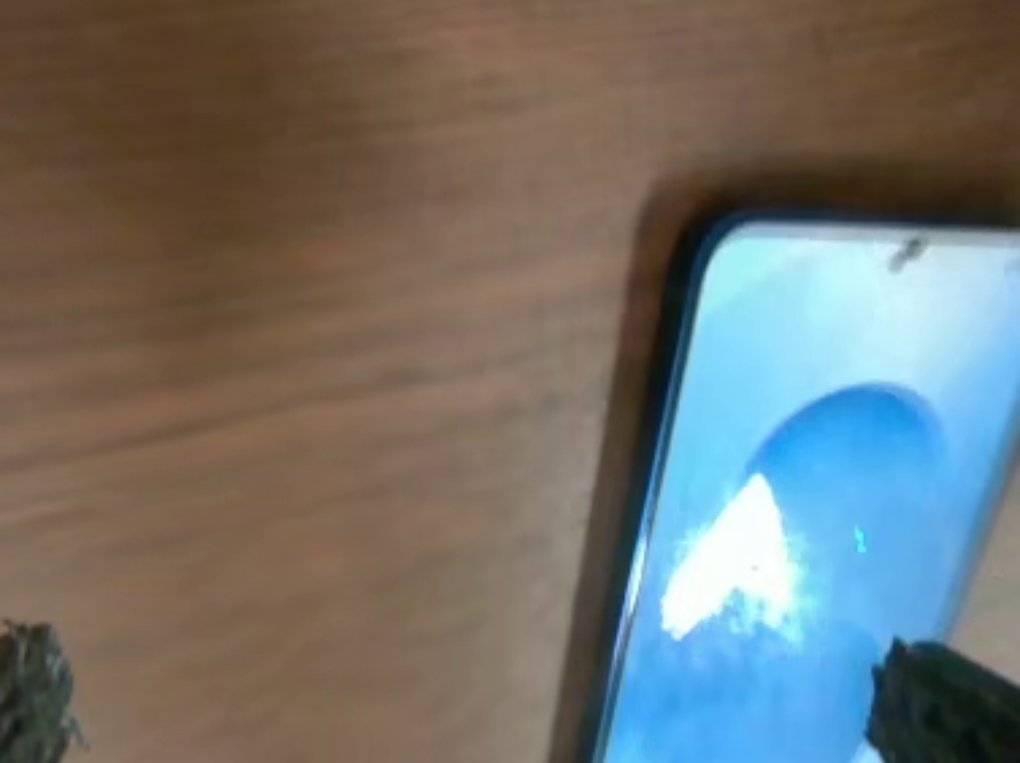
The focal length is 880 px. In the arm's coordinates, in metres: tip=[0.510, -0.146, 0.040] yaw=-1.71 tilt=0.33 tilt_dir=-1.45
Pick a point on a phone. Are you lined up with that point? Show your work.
Phone: at (867, 331)
Going straight down, the gripper lands at: (389, 492)
Offset right in the image ≈ 0.075 m
Offset up in the image ≈ 0.022 m
Image right, in the arm's axes = (cos(yaw), sin(yaw)) = (cos(-1.71), sin(-1.71)) = (-0.139, -0.990)
Image up, in the arm's axes = (-sin(yaw), cos(yaw)) = (0.990, -0.139)
Move = offset right × image right + offset up × image up = 0.075 × (-0.139, -0.990) + 0.022 × (0.990, -0.139) = (0.011, -0.077) m
Goal = tip + move = (0.510, -0.146) + (0.011, -0.077) = (0.521, -0.223) m
Length of the move = √(0.011² + (-0.077)²) = 0.078 m
Lined up (within 0.02 m)? 0.078 ≥ 0.02, so no
